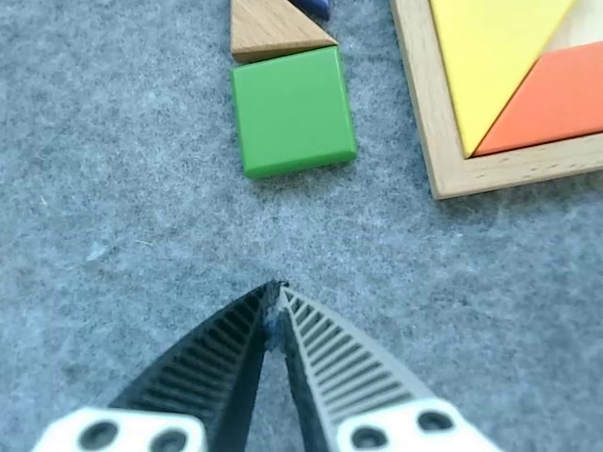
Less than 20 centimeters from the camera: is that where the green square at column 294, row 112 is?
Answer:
Yep.
